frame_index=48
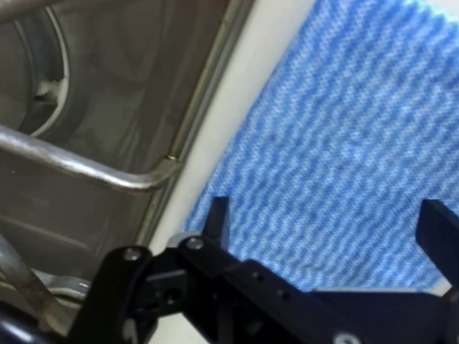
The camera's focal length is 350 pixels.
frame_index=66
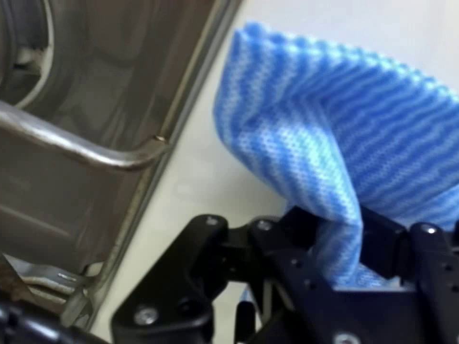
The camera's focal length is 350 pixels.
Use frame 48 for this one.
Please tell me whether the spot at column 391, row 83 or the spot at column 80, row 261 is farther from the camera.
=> The spot at column 80, row 261.
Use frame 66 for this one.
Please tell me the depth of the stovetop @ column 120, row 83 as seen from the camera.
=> About 15.8 cm.
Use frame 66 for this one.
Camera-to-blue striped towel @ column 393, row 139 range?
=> About 12.7 cm.
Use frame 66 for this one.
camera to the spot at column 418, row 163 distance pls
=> About 13.1 cm.
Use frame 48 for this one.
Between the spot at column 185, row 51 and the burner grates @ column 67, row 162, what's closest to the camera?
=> The burner grates @ column 67, row 162.
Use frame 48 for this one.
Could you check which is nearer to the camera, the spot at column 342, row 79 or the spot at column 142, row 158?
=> The spot at column 342, row 79.
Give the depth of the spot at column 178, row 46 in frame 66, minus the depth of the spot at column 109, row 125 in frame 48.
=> -3.0 cm.
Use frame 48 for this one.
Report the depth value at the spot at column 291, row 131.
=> About 15.0 cm.
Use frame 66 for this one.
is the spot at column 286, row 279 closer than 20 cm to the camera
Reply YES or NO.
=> YES.
